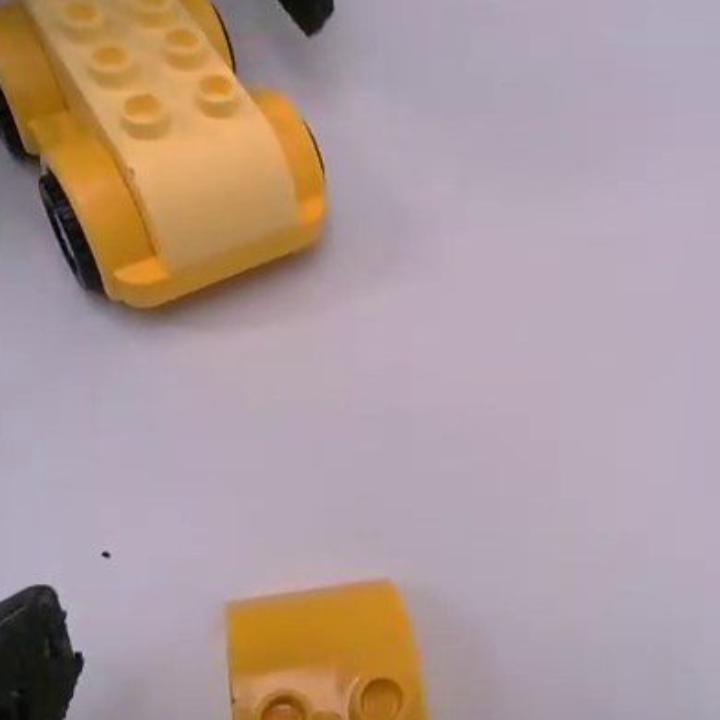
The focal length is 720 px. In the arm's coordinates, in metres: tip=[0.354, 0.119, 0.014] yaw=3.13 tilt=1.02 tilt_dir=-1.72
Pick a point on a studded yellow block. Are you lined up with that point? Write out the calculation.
Studded yellow block: pixel (325, 680)
Going straight down, the gripper lands at: (381, 661)
Error right in the image ≈ -0.009 m
Error up in the image ≈ -0.003 m
Image right, in the arm's axes = (cos(yaw), sin(yaw)) = (cos(3.13), sin(3.13)) = (-1.000, 0.012)
Image up, in the arm's axes = (-sin(yaw), cos(yaw)) = (-0.012, -1.000)
Move = error right × image right + error up × image up = -0.009 × (-1.000, 0.012) + (-0.003) × (-0.012, -1.000) = (0.009, 0.003) m
New position = tip + move = (0.354, 0.119) + (0.009, 0.003) = (0.363, 0.122) m
Distance to move = √(0.009² + 0.003²) = 0.009 m
Lined up (within 0.02 m)? 0.009 < 0.02, so yes
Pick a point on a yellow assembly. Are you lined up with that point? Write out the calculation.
Yellow assembly: pixel (182, 178)
Going straight down, the gripper lands at: (381, 661)
Error right in the image ≈ -0.046 m
Error up in the image ≈ 0.090 m
Image right, in the arm's axes = (cos(yaw), sin(yaw)) = (cos(3.13), sin(3.13)) = (-1.000, 0.012)
Image up, in the arm's axes = (-sin(yaw), cos(yaw)) = (-0.012, -1.000)
Move = error right × image right + error up × image up = -0.046 × (-1.000, 0.012) + 0.090 × (-0.012, -1.000) = (0.045, -0.091) m
New position = tip + move = (0.354, 0.119) + (0.045, -0.091) = (0.399, 0.028) m
Distance to move = √(0.045² + (-0.091)²) = 0.102 m
Lined up (within 0.02 m)? 0.102 ≥ 0.02, so no
